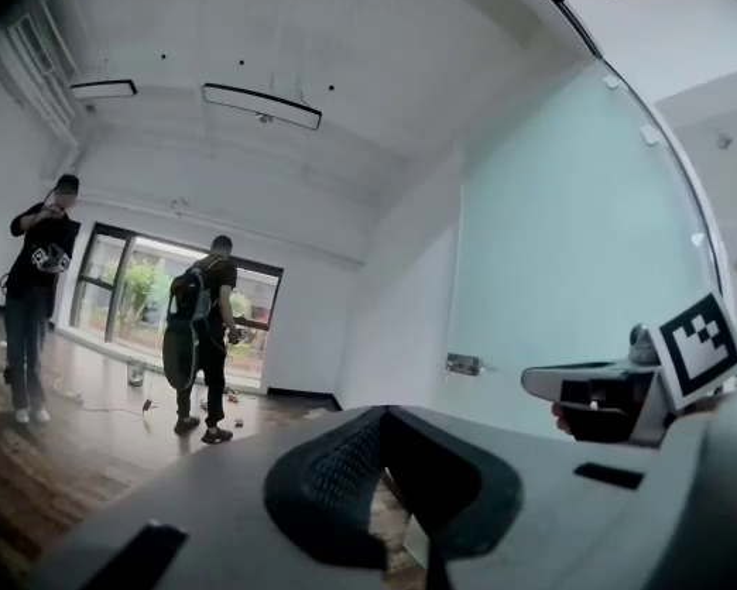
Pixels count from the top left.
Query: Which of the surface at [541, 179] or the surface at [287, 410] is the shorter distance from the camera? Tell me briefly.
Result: The surface at [541, 179], it seems.
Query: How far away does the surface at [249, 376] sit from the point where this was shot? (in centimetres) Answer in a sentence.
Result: I'd estimate 282 centimeters.
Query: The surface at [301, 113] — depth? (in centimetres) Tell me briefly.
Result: Roughly 156 centimeters.
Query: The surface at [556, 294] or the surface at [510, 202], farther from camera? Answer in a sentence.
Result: The surface at [510, 202] is the more distant one.
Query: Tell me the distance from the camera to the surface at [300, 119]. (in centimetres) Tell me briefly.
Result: Approximately 163 centimeters.
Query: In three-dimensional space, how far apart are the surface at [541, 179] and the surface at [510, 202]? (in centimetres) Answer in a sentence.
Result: It comes to 16 centimeters.
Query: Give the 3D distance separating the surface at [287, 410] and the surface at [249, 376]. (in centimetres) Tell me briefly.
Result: Roughly 94 centimeters in a straight line.
